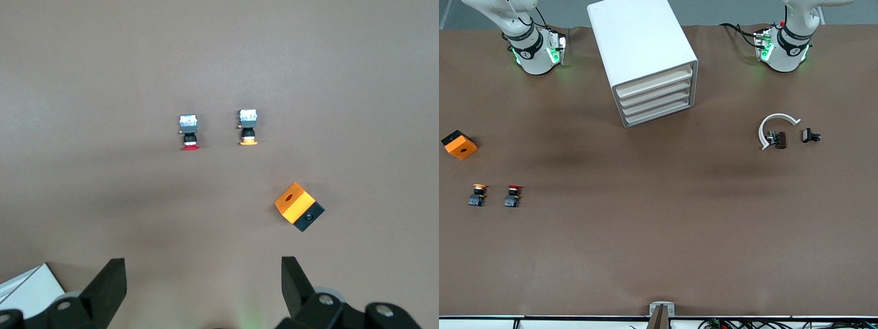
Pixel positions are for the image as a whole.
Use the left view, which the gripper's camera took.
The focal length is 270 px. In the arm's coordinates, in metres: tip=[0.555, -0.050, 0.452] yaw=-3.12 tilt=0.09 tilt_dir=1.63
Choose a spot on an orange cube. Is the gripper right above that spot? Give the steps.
Orange cube: at (298, 206)
Spot straight below the gripper: (213, 151)
Error right in the picture ≈ 0.182 m
Error up in the picture ≈ -0.110 m
Picture right, in the arm's axes = (cos(yaw), sin(yaw)) = (cos(-3.12), sin(-3.12)) = (-1.000, -0.022)
Picture up, in the arm's axes = (-sin(yaw), cos(yaw)) = (0.022, -1.000)
Move = error right * picture right + error up * picture up = 0.182 * (-1.000, -0.022) + (-0.110) * (0.022, -1.000) = (-0.184, 0.106) m
Target = tip + move = (0.555, -0.050) + (-0.184, 0.106) = (0.371, 0.056) m
Distance to move = sqrt((-0.184)^2 + 0.106^2) = 0.212 m
Lined up (within 0.02 m)? 0.212 >= 0.02, so no
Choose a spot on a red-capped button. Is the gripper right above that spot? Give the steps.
Red-capped button: at (190, 132)
Spot straight below the gripper: (213, 151)
Error right in the picture ≈ -0.049 m
Error up in the picture ≈ 0.047 m
Picture right, in the arm's axes = (cos(yaw), sin(yaw)) = (cos(-3.12), sin(-3.12)) = (-1.000, -0.022)
Picture up, in the arm's axes = (-sin(yaw), cos(yaw)) = (0.022, -1.000)
Move = error right * picture right + error up * picture up = -0.049 * (-1.000, -0.022) + 0.047 * (0.022, -1.000) = (0.050, -0.046) m
Target = tip + move = (0.555, -0.050) + (0.050, -0.046) = (0.605, -0.096) m
Distance to move = sqrt(0.050^2 + (-0.046)^2) = 0.068 m
Lined up (within 0.02 m)? 0.068 >= 0.02, so no
